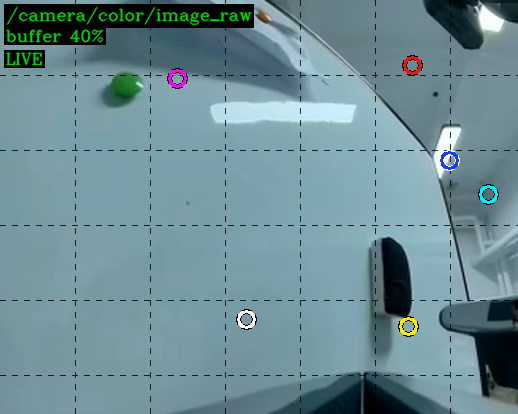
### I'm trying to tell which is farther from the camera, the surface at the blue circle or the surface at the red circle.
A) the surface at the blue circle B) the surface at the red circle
A

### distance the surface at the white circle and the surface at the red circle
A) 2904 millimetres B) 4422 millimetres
A

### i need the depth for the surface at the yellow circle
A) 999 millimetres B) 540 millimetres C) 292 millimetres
C

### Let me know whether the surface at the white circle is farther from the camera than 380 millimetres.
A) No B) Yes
A

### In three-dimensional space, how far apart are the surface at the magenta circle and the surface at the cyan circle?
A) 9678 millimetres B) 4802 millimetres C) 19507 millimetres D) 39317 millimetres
B

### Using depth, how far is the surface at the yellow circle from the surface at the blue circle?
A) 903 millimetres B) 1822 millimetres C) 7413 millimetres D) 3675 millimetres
D

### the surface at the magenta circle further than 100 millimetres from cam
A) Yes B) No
A

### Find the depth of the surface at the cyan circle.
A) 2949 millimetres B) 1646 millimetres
A

